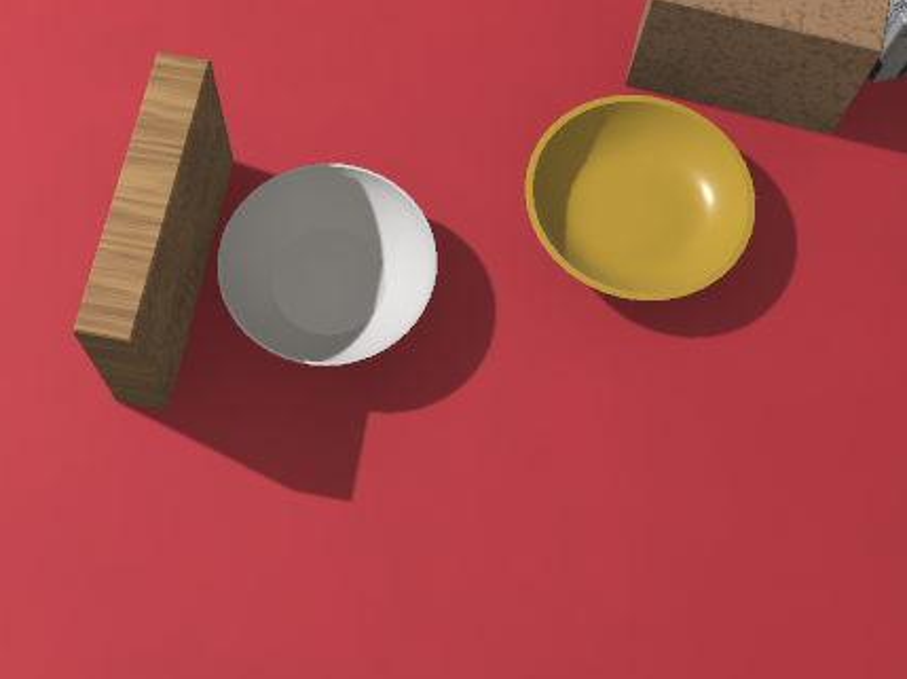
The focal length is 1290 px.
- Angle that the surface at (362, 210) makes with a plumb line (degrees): 49
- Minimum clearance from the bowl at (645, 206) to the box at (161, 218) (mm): 122
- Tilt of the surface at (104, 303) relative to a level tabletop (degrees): 0
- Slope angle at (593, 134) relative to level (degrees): 44
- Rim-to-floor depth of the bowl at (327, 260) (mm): 20
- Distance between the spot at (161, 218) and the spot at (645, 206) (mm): 203
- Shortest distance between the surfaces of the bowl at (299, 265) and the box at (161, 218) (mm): 9
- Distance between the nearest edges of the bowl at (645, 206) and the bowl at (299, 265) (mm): 40
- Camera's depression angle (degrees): 70
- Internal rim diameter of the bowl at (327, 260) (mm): 82
